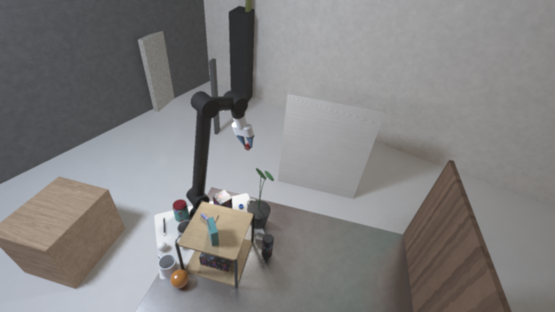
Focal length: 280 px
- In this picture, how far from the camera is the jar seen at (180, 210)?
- 1.43m
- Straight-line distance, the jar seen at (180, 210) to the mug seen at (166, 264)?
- 0.26m
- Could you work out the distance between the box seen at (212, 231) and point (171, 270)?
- 0.32m
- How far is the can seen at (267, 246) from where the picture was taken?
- 1.29m
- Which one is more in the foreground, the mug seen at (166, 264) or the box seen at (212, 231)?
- the box
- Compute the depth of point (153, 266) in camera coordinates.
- 2.24m
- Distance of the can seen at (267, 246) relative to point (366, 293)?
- 0.50m
